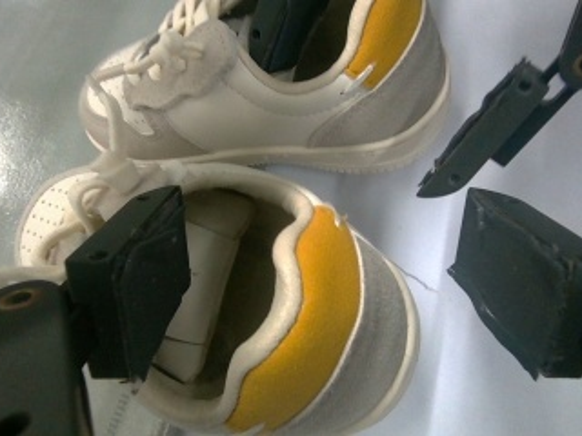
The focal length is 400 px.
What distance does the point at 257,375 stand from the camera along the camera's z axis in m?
0.079

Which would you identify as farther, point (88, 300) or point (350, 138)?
point (350, 138)

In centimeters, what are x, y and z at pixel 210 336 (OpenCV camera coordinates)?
(-2.1, 3.1, 10.3)

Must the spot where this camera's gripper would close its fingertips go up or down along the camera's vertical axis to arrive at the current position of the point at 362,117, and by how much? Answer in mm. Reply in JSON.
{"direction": "up", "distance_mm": 39}

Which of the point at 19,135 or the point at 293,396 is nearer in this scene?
the point at 293,396

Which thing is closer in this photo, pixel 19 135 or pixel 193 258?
pixel 193 258

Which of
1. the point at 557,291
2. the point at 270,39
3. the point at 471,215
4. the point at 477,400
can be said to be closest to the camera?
the point at 557,291

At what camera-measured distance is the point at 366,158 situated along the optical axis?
0.143 metres

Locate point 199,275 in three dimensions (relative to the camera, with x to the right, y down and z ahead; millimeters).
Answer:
(-23, 15, 102)

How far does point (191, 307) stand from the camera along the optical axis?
0.101 meters

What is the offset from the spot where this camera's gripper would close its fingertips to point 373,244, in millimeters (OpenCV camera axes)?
(23, 3, 52)

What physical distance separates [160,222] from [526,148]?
157 millimetres

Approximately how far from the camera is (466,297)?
0.151 meters

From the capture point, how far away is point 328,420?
0.309ft

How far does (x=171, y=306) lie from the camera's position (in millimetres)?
89

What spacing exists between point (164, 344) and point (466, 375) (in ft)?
0.354

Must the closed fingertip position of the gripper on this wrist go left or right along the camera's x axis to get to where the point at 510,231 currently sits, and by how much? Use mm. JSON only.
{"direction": "right", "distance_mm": 34}

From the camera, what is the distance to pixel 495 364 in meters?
0.141

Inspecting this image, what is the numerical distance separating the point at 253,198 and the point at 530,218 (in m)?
0.062

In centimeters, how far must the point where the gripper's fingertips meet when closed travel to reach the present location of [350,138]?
3.9

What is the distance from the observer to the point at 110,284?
0.224ft

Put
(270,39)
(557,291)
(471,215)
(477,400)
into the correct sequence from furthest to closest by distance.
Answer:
(477,400) → (270,39) → (471,215) → (557,291)

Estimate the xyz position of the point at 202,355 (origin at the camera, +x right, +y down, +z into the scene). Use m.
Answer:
(-0.023, 0.035, 0.101)

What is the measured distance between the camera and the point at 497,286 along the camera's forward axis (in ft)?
0.280

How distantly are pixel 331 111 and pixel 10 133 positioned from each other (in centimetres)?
19.7

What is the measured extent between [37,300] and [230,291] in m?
0.049

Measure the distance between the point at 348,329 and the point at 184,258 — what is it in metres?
0.042
